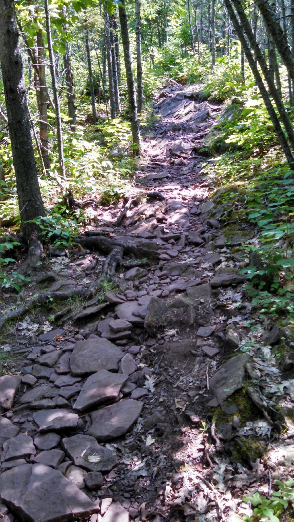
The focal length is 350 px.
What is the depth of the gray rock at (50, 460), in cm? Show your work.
Edge pixels: (36, 455), (61, 462)
Actual size ~ 22.3 cm
Apparent size = sqrt((61 - 36)**2 + (462 - 455)**2) = 26 px
Depth = focal length * actual size / apparent size = 350 * 22.3 / 26 = 300.2 cm
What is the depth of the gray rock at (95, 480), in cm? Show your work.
Edge pixels: (84, 480), (103, 480)
Actual size ~ 15.4 cm
Apparent size = 103 - 84 = 19 px
Depth = focal length * actual size / apparent size = 350 * 15.4 / 19 = 283.7 cm
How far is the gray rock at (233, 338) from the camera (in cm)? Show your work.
Edge pixels: (233, 329), (233, 346)
Actual size ~ 17.8 cm
Apparent size = 346 - 329 = 17 px
Depth = focal length * actual size / apparent size = 350 * 17.8 / 17 = 366.5 cm
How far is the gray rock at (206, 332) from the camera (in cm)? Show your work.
Edge pixels: (196, 332), (213, 331)
Actual size ~ 19.2 cm
Apparent size = sqrt((213 - 196)**2 + (332 - 331)**2) = 17 px
Depth = focal length * actual size / apparent size = 350 * 19.2 / 17 = 395.3 cm
